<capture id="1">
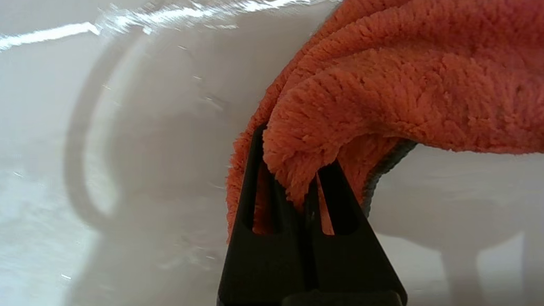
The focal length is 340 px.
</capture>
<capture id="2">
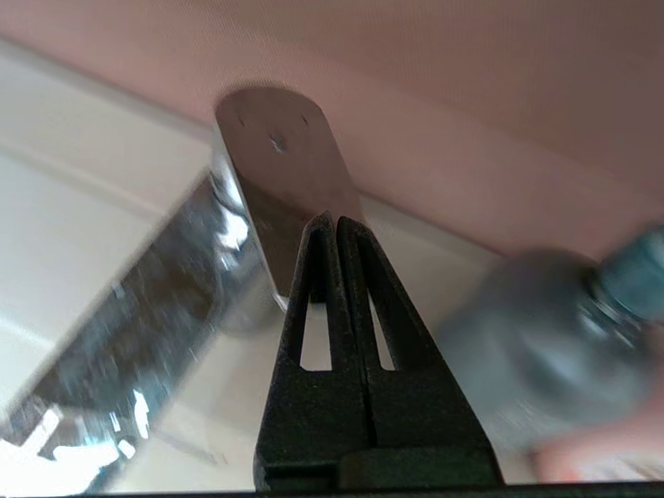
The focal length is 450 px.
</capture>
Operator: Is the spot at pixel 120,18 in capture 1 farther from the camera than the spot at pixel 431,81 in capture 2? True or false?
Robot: false
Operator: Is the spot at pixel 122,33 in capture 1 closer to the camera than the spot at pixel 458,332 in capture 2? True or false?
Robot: true
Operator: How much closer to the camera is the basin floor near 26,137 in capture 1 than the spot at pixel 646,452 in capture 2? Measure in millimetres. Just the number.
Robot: 51
